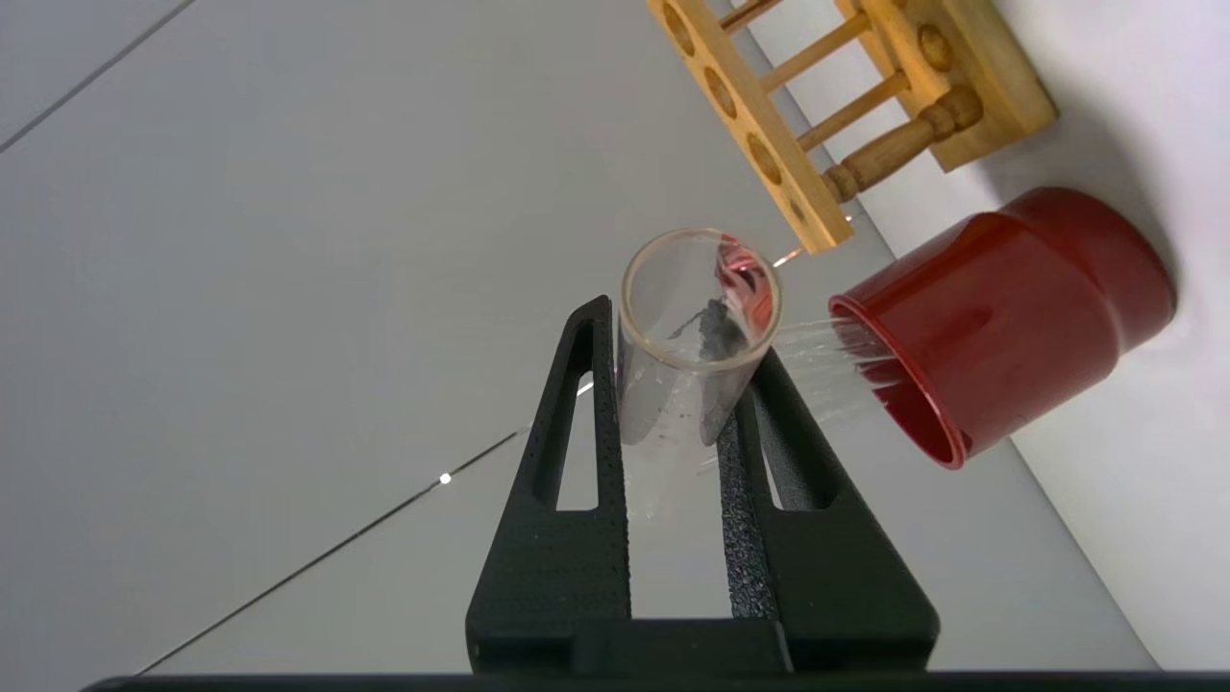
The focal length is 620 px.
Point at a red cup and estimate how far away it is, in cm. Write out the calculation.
Pixel: (1000, 317)
Endpoints: (953, 226), (1062, 403)
Size in the image = √((1062 - 953)² + (403 - 226)²) = 208 px
True size ≈ 7.5 cm
Distance = focal length × true size / size in the image = 620 × 7.5 / 208 = 22.4 cm
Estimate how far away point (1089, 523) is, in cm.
40.6
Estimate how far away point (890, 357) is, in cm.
27.3
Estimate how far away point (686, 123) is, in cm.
44.0
